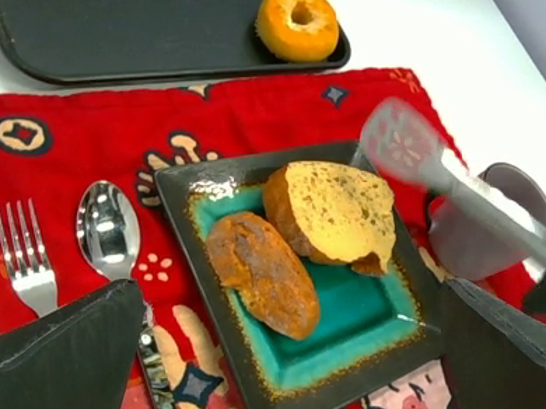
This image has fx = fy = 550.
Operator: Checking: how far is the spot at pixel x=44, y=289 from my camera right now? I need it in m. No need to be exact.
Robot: about 0.34 m
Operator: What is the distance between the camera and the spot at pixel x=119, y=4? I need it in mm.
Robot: about 500 mm
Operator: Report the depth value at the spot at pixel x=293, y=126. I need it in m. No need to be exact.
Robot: about 0.50 m
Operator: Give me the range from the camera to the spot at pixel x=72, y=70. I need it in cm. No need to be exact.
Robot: about 44 cm
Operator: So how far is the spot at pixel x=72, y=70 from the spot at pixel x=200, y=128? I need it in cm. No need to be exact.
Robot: about 11 cm
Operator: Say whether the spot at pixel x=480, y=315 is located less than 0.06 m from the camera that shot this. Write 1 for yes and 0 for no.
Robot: 0
